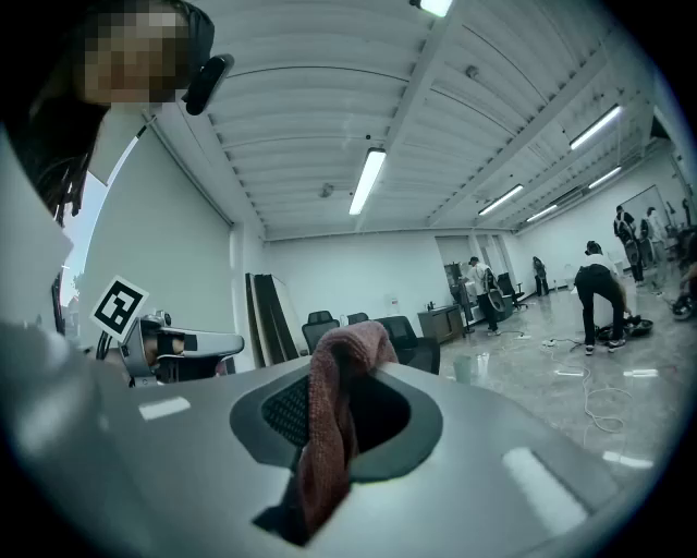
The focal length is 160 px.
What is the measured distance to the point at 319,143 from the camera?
159.1 centimetres

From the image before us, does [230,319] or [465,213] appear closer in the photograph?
[230,319]

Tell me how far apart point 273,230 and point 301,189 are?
133.8cm

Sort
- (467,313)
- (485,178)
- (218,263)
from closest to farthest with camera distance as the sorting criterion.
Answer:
(218,263) → (485,178) → (467,313)

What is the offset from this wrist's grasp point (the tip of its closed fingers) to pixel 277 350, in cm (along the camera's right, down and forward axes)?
(-93.4, 99.9, 200.0)

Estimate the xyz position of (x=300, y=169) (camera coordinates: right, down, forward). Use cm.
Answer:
(-58.5, -140.9, 193.0)

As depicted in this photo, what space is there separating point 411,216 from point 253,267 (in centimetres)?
353.2

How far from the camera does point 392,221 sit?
12.180 ft

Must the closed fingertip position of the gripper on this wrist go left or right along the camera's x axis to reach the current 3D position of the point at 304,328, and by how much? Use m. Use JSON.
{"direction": "left", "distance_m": 0.547}

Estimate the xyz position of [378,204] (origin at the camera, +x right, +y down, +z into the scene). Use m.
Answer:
(0.669, -1.392, 3.035)

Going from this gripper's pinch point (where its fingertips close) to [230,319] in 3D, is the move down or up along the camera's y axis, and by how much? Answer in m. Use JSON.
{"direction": "down", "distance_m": 0.520}

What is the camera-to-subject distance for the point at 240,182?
6.166 ft

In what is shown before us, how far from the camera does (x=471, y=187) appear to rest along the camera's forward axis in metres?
2.431

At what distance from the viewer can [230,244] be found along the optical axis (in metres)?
2.161

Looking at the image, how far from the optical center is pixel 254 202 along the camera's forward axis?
234.9cm

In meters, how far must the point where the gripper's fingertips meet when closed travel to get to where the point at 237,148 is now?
2.283

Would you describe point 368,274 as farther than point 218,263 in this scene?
Yes

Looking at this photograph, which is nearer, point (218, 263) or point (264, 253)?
point (218, 263)

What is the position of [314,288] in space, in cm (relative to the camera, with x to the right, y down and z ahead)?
(-60.4, 25.6, 327.1)

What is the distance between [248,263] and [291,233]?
1240 mm

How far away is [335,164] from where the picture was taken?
1.941 meters

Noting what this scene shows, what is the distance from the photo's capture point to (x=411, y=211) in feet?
11.338

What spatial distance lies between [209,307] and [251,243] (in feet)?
4.504

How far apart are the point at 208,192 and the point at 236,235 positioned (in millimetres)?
798

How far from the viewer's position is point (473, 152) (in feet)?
5.762

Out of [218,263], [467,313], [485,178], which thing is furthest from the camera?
[467,313]

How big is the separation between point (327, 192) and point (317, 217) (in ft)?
4.024
